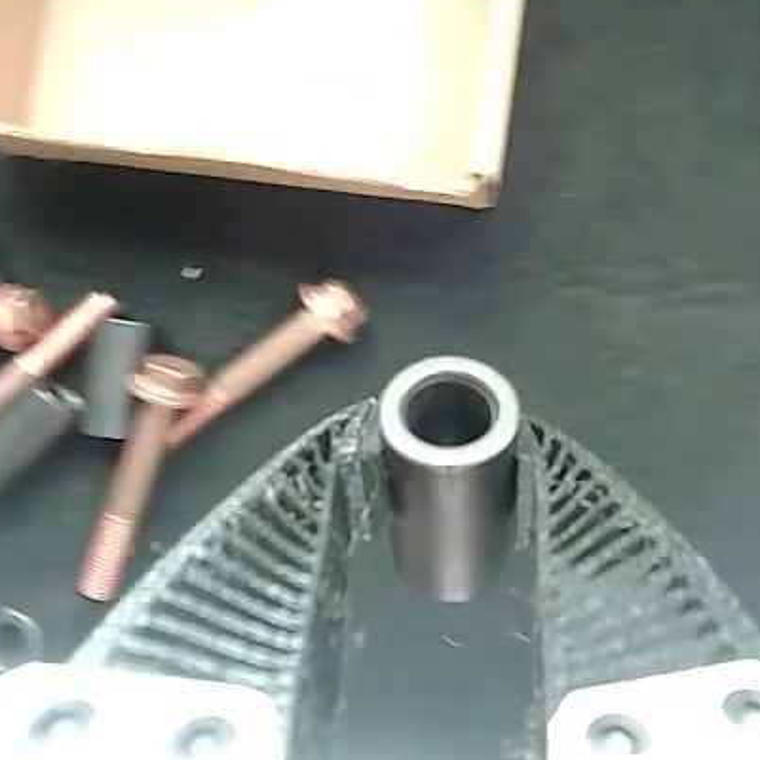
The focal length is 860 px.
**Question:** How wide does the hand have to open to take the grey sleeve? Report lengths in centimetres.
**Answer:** 1.8 centimeters

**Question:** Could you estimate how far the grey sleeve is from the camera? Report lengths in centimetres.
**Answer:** 12.1 centimeters

